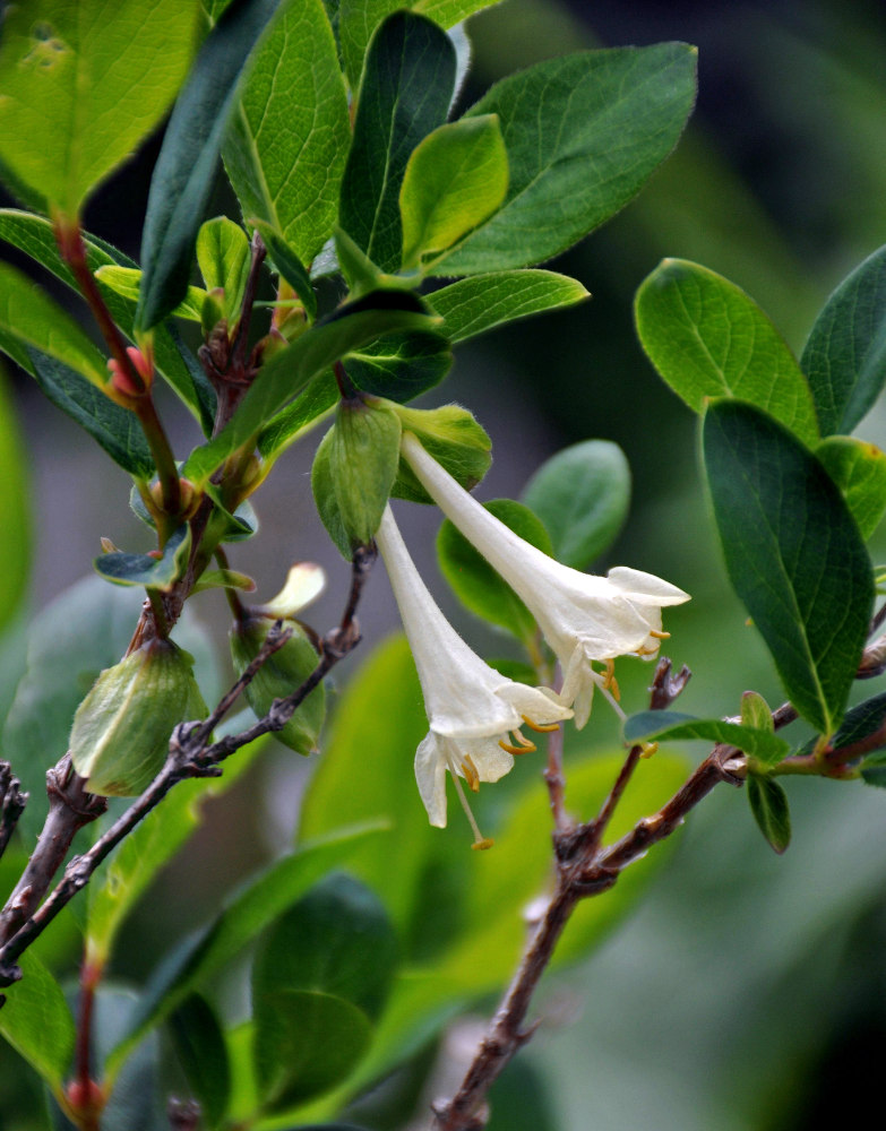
The real-world length of the hairy flower tube @ <461, 693> comes to approximately 3.2 cm.
The green bract @ <281, 679> is roughly 0.7 cm across.
Measured end to end, the green bract @ <281, 679> is approximately 1.4 cm.
From one end to the other, the green leaf @ <789, 554> is roughly 2.8 cm.
The stamen filament @ <466, 808> and the hairy flower tube @ <461, 693> are 1.0 cm apart.
The pale green leaf @ <452, 184> measures 0.8 cm across.
The z-distance from the camera to the pale green leaf @ <452, 184> is 12.9 cm.
A gripper closing on the hairy flower tube @ <461, 693> needs an opening of about 1.1 cm.
